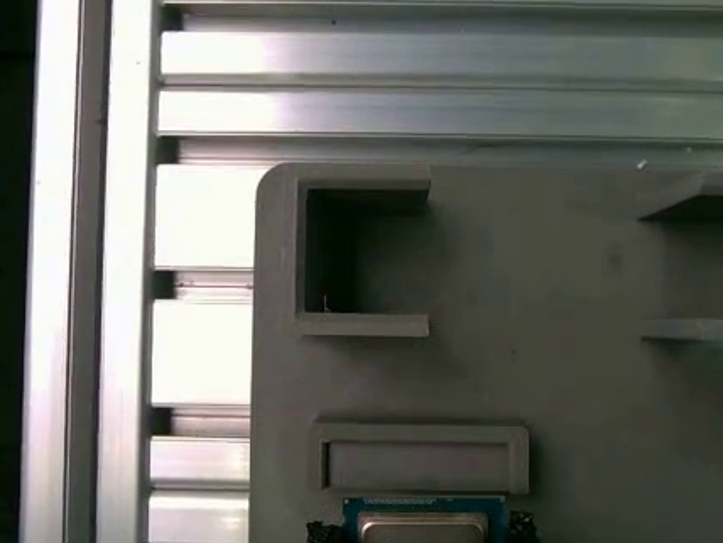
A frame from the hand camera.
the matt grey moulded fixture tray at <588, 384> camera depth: 0.183 metres
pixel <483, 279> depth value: 0.186 metres
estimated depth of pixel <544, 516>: 0.181 metres
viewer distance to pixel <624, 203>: 0.186 metres
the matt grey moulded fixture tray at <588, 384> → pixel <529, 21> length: 0.109 metres
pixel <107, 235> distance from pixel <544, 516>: 0.150 metres
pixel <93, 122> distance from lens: 0.205 metres
